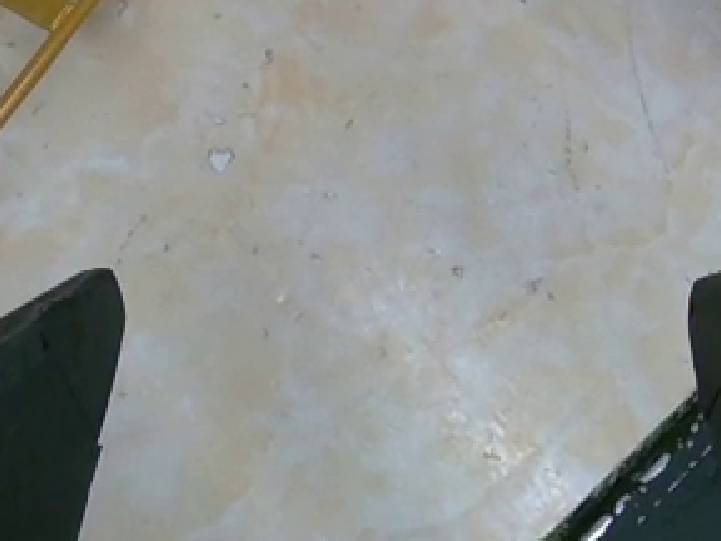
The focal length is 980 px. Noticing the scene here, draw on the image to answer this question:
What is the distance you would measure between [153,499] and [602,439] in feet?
0.488

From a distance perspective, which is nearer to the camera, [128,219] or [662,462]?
[128,219]

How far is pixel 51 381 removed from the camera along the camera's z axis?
0.412 feet

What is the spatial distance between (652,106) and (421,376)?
147 mm

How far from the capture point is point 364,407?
0.322 metres

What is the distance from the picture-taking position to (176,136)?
0.331 m

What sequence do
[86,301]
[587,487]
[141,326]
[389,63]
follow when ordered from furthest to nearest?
[389,63] → [587,487] → [141,326] → [86,301]

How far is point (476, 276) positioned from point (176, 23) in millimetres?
138

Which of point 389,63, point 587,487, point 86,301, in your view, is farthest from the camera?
point 389,63

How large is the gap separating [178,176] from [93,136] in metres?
0.031

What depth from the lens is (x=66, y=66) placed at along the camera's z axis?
0.328m

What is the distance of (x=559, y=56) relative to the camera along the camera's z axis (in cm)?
37.5

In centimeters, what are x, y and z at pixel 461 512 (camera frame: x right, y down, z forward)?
(3.3, 7.6, 32.0)

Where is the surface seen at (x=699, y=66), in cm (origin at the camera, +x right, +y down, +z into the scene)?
(13.9, -8.4, 39.0)

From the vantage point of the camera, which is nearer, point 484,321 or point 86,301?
point 86,301

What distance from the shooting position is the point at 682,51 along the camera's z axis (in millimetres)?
390

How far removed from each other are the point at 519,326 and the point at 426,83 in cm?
9.5

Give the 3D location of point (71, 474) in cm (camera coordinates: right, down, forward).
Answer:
(-3.8, 2.7, 13.4)

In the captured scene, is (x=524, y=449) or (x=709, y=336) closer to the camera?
(x=709, y=336)

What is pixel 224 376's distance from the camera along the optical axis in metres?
0.314

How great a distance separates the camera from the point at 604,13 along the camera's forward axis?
1.267 feet

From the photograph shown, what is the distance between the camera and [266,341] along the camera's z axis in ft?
1.049

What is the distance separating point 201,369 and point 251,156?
7.4cm
